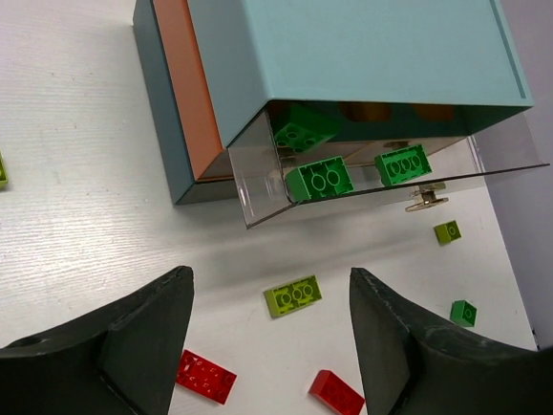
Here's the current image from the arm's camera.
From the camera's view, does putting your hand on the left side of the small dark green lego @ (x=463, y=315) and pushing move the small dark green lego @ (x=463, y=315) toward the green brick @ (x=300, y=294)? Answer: No.
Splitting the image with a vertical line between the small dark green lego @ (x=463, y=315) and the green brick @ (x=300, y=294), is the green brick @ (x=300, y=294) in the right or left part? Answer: Left.
